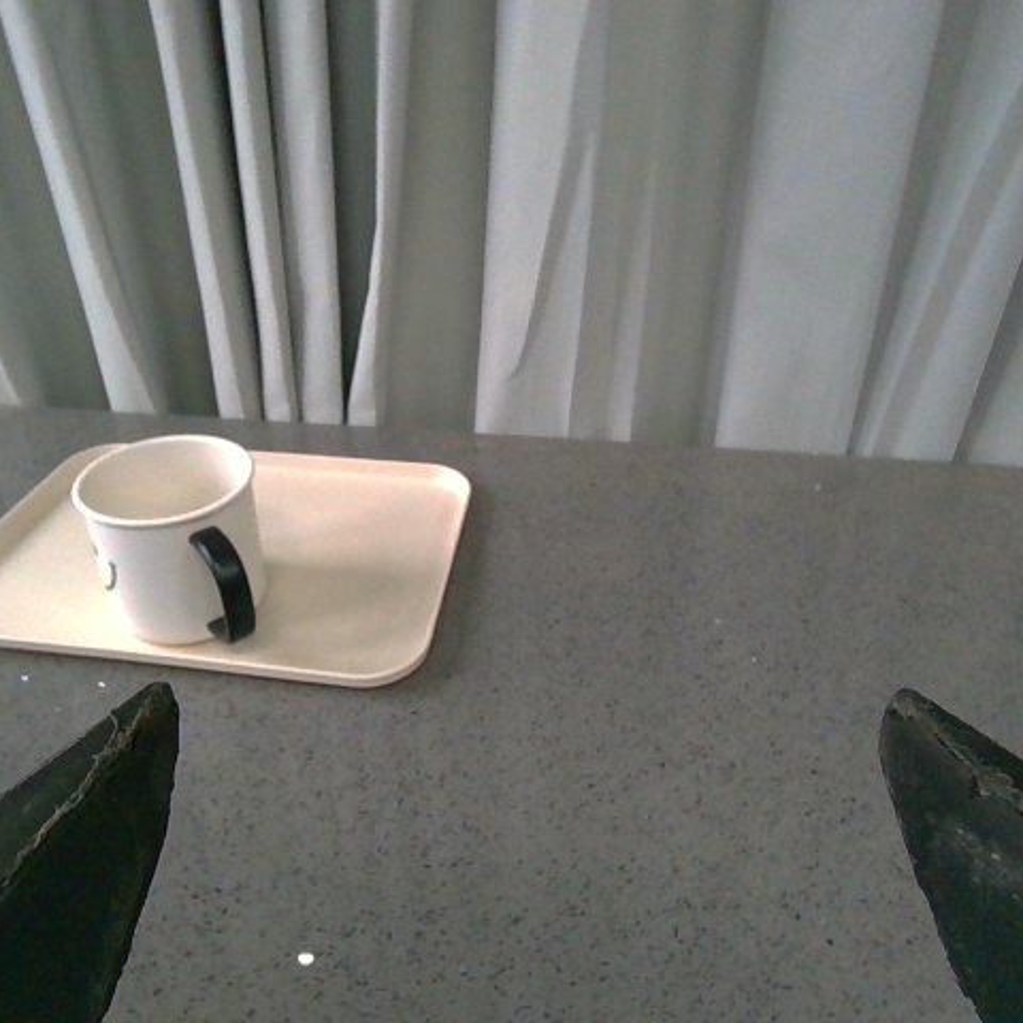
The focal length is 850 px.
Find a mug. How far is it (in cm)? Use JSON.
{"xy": [207, 544], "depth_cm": 42.8}
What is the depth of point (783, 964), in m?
0.319
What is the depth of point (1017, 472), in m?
0.649
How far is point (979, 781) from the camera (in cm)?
8.2
